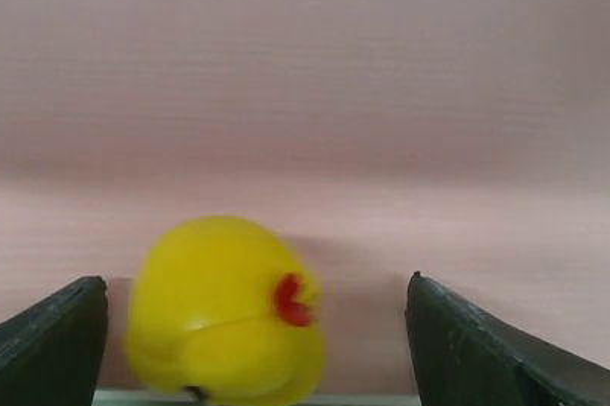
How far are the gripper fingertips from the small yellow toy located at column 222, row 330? Approximately 3.1 centimeters.
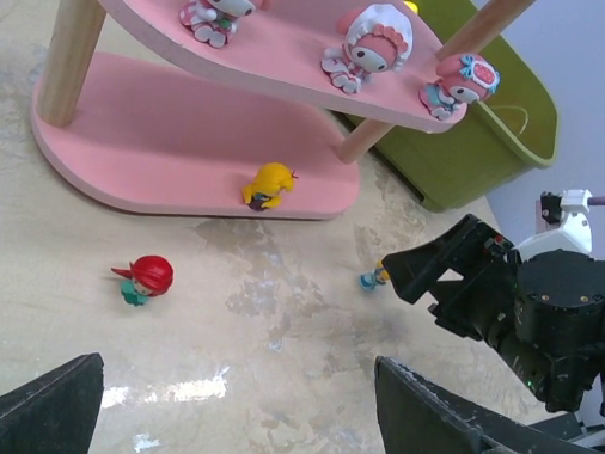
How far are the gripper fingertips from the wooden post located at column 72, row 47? Approximately 29.9 centimeters.
